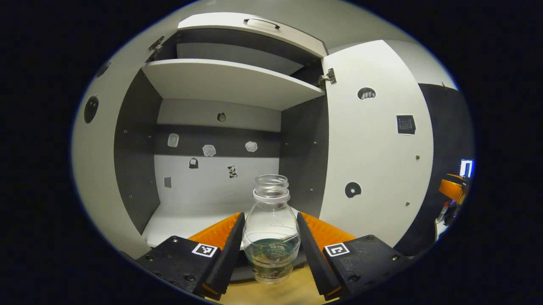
What depth does the camera see the cabinet located at (229, 83) at in cm?
=> about 30.6 centimetres
Estimate depth: the bottle located at (271, 231). Report lengths in cm.
=> about 10.8 centimetres
Checking: how far is point (213, 92) from my camera right now in cm?
=> about 35.7 centimetres
How far is the cabinet located at (229, 83) located from the bottle located at (271, 231) in cm?
=> about 37.6 centimetres
I'd like the distance from the camera to point (322, 233). Report lengths in cm.
=> about 9.2 centimetres
distance from camera to point (189, 193) in cm?
=> about 40.0 centimetres
